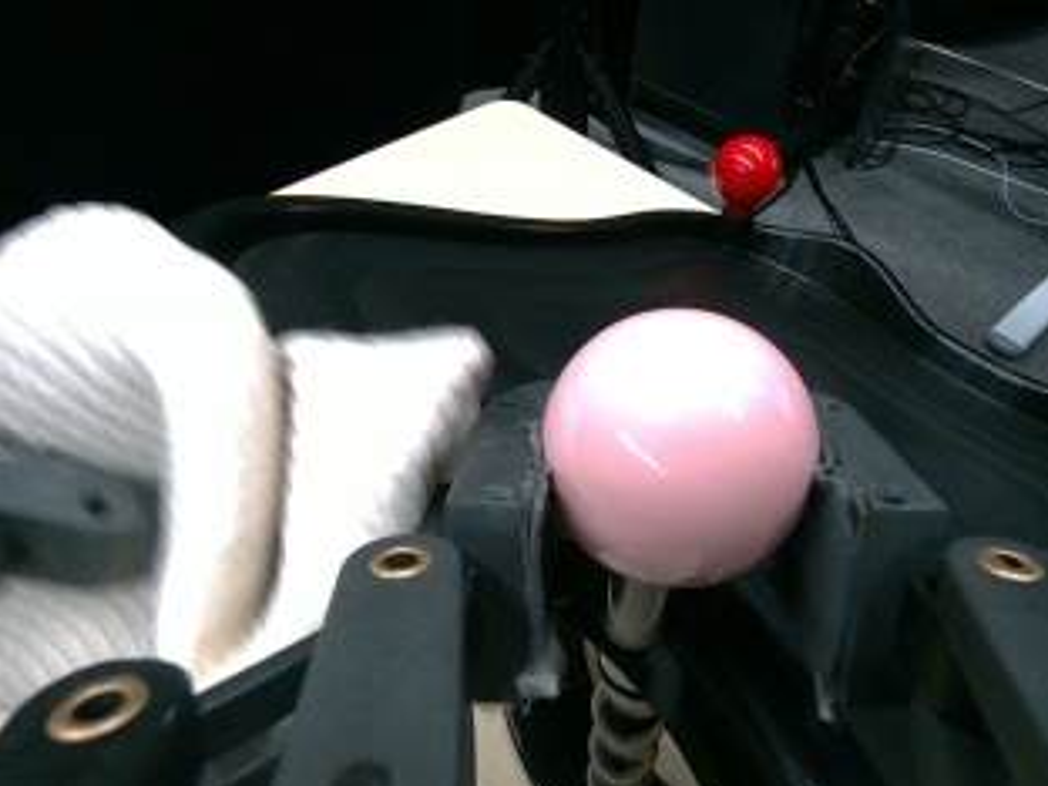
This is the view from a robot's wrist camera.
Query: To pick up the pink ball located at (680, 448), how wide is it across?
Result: 0.031 m.
